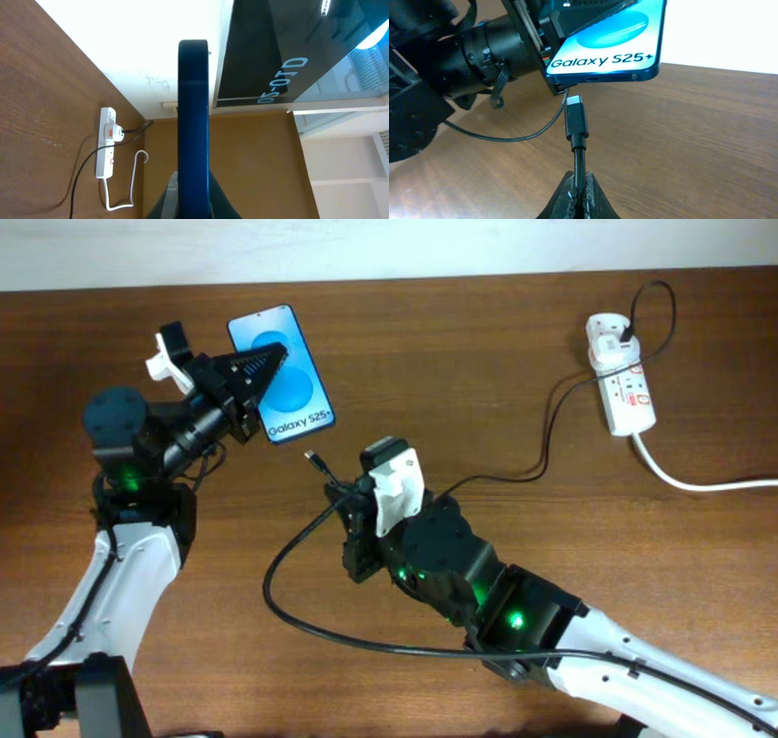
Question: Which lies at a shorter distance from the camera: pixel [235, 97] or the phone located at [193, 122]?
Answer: phone located at [193, 122]

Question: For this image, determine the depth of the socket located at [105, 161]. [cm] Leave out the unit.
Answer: 55.8

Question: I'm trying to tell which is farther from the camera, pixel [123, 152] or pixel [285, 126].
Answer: pixel [285, 126]

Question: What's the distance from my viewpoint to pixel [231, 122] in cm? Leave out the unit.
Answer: 104.2

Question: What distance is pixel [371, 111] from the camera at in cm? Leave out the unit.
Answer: 119.6

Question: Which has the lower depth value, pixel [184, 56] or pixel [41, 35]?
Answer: pixel [184, 56]

